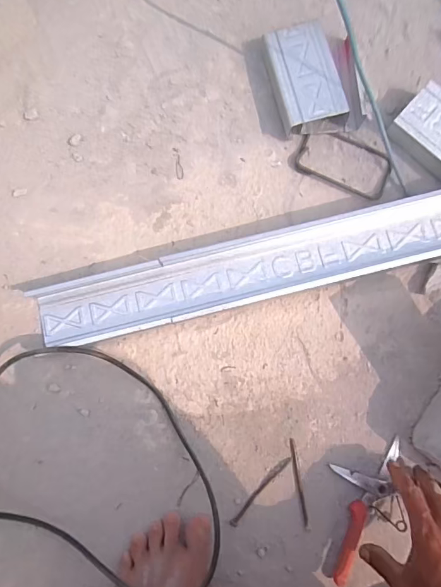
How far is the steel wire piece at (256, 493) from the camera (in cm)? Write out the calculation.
Edge pixels: (288, 456), (230, 525)
Actual size ≈ 10.4 cm
Size in pixels = √((288 − 230)² + (525 − 456)²) = 90 px
Focal length ≈ 420 px
Depth = focal length × actual size / size in pixels = 420 × 10.4 / 90 = 48.5 cm
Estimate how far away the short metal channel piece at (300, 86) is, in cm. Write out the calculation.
Edge pixels: (292, 26), (322, 130)
Actual size ≈ 13.8 cm
Size in pixels = √((322 − 292)² + (130 − 26)²) = 108 px
Depth = focal length × actual size / size in pixels = 420 × 13.8 / 108 = 53.7 cm
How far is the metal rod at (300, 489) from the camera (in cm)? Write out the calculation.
Edge pixels: (290, 437), (307, 530)
Actual size ≈ 10.9 cm
Size in pixels = √((307 − 290)² + (530 − 437)²) = 95 px
Depth = focal length × actual size / size in pixels = 420 × 10.9 / 95 = 48.2 cm
